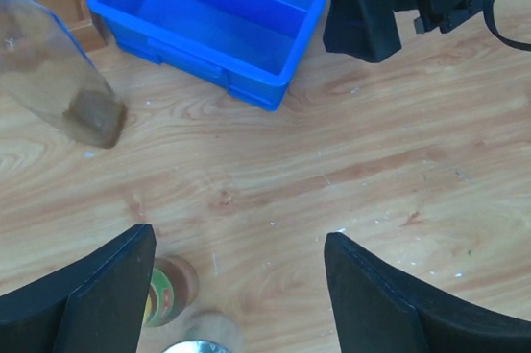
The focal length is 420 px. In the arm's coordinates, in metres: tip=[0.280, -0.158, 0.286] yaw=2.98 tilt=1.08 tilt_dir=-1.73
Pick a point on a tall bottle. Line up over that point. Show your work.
Tall bottle: at (15, 46)
Going straight down, the gripper lands at: (241, 261)
Offset right in the picture ≈ -0.138 m
Offset up in the picture ≈ 0.120 m
Picture right, in the arm's axes = (cos(yaw), sin(yaw)) = (cos(2.98), sin(2.98)) = (-0.987, 0.161)
Picture up, in the arm's axes = (-sin(yaw), cos(yaw)) = (-0.161, -0.987)
Move = offset right × picture right + offset up × picture up = -0.138 × (-0.987, 0.161) + 0.120 × (-0.161, -0.987) = (0.117, -0.141) m
Goal = tip + move = (0.280, -0.158) + (0.117, -0.141) = (0.397, -0.299) m
Length of the move = √(0.117² + (-0.141)²) = 0.183 m
Lined up before moving (within 0.02 m)? 0.183 ≥ 0.02, so no
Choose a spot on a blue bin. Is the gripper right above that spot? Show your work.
Blue bin: at (210, 12)
Going straight down, the gripper lands at: (241, 261)
Offset right in the picture ≈ -0.039 m
Offset up in the picture ≈ 0.269 m
Picture right, in the arm's axes = (cos(yaw), sin(yaw)) = (cos(2.98), sin(2.98)) = (-0.987, 0.161)
Picture up, in the arm's axes = (-sin(yaw), cos(yaw)) = (-0.161, -0.987)
Move = offset right × picture right + offset up × picture up = -0.039 × (-0.987, 0.161) + 0.269 × (-0.161, -0.987) = (-0.005, -0.272) m
Goal = tip + move = (0.280, -0.158) + (-0.005, -0.272) = (0.275, -0.430) m
Length of the move = √((-0.005)² + (-0.272)²) = 0.272 m
Lined up (within 0.02 m)? 0.272 ≥ 0.02, so no
